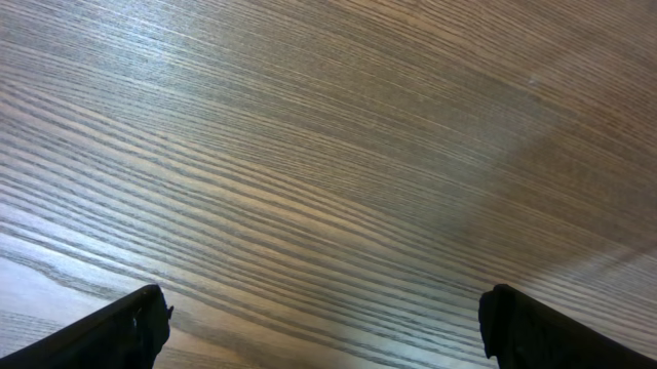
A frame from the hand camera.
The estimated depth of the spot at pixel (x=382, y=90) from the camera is 23cm.
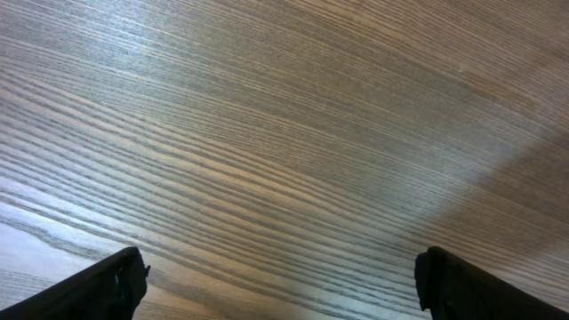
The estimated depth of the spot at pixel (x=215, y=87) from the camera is 22cm.
